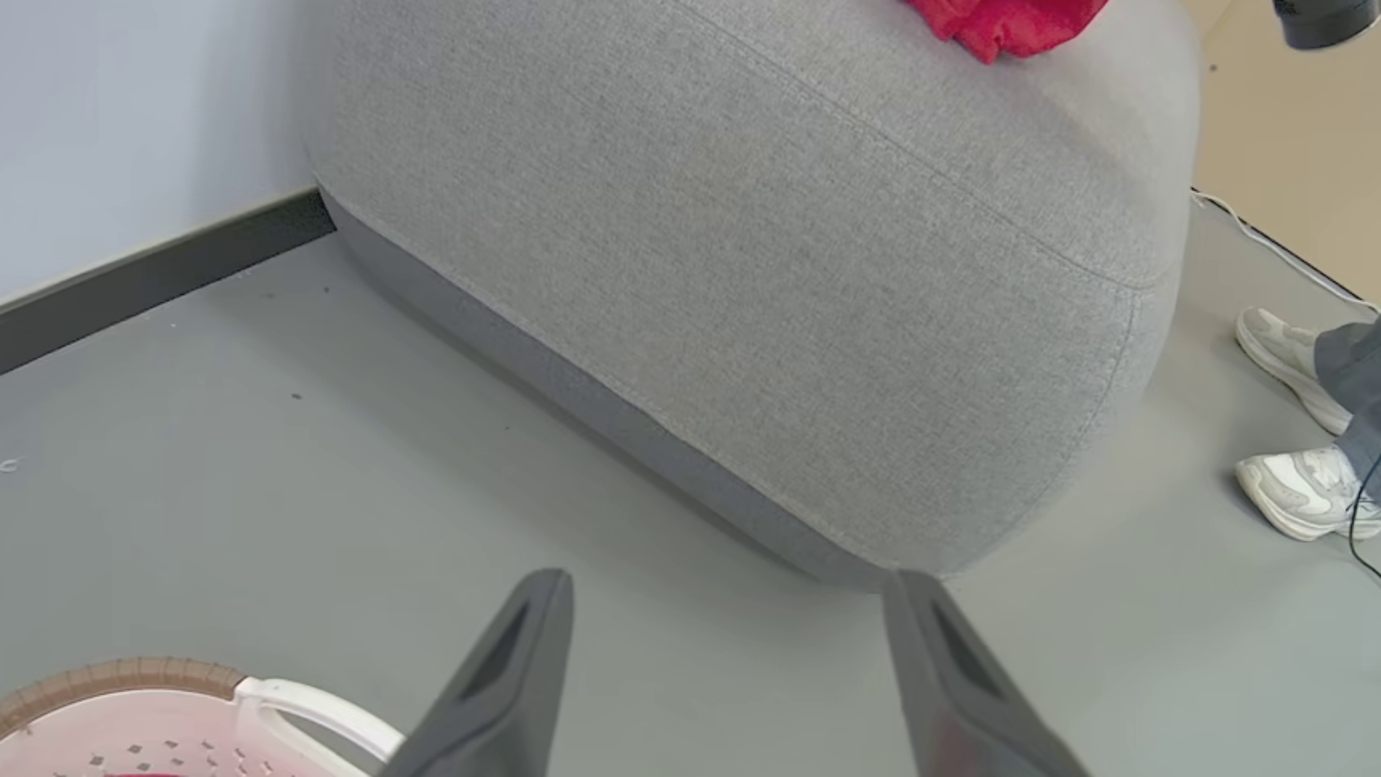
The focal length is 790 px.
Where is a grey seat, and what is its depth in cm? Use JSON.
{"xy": [761, 215], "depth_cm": 40.4}
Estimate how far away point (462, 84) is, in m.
0.435
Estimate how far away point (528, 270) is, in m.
0.490
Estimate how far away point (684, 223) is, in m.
0.423
